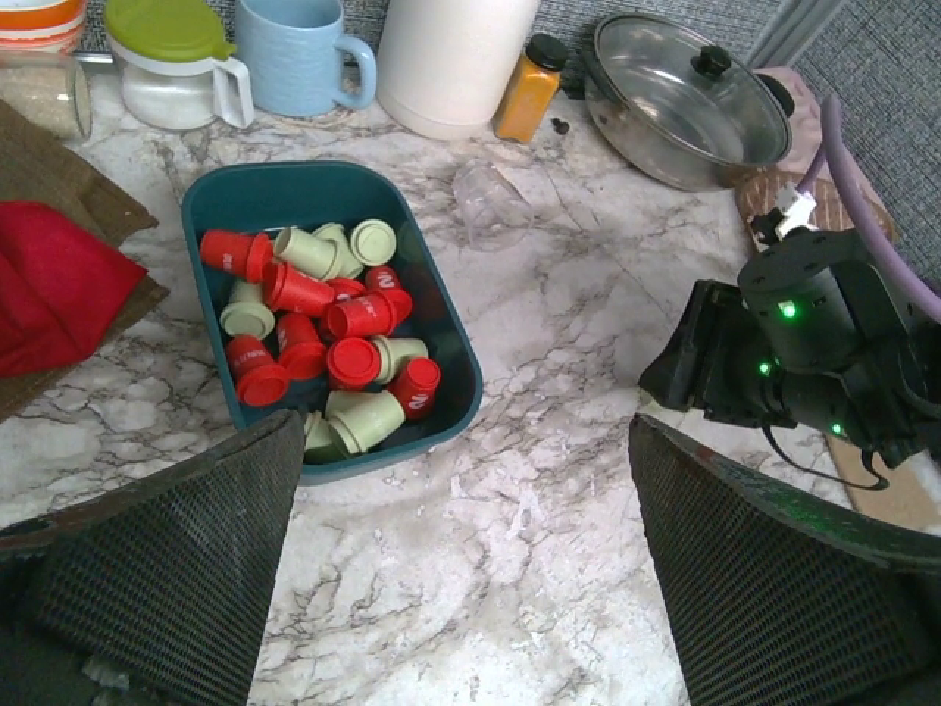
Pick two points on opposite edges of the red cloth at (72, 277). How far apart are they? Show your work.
Real size ~ 9.4 cm
Opposite edges: (72, 222), (72, 362)
Size in pixels = 362 - 222 = 140 px
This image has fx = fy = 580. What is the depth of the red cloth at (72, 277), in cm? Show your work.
Distance from the camera = focal length * real size / size in pixels = 580 * 9.4 / 140 = 38.9 cm
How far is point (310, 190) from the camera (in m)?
0.457
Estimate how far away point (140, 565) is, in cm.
8.0
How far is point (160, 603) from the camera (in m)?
0.085
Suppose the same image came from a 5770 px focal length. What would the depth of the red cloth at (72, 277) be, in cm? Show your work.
Distance from the camera = focal length * real size / size in pixels = 5770 * 9.4 / 140 = 387.4 cm
